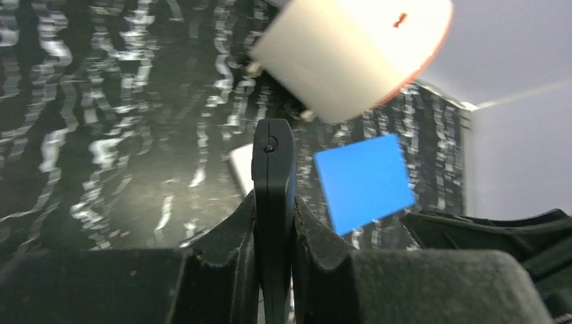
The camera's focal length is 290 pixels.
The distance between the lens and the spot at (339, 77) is 0.376 m.
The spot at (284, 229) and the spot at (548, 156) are 0.910 m apart.
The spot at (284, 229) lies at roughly 0.094 m from the camera.
